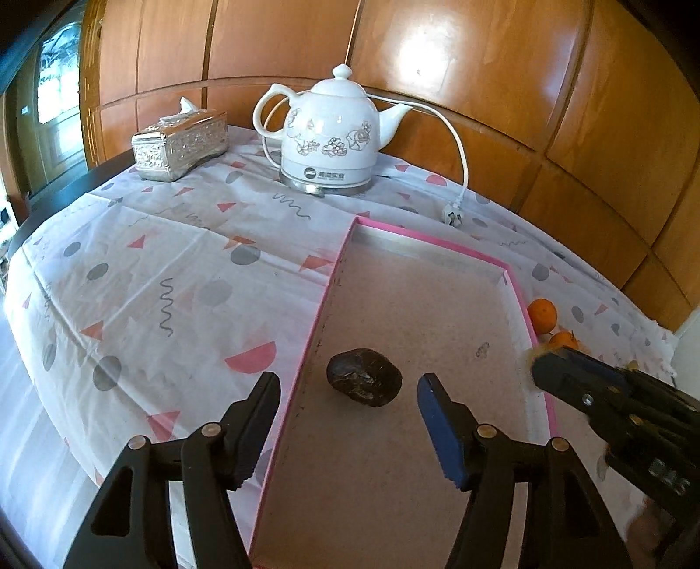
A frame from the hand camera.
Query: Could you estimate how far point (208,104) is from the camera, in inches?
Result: About 18.5 in
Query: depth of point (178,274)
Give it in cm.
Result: About 21.9 cm
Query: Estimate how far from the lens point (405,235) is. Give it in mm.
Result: About 275 mm
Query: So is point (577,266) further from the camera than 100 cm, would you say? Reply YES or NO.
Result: NO
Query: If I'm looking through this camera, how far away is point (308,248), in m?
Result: About 0.269 m
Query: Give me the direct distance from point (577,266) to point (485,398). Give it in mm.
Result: About 467 mm
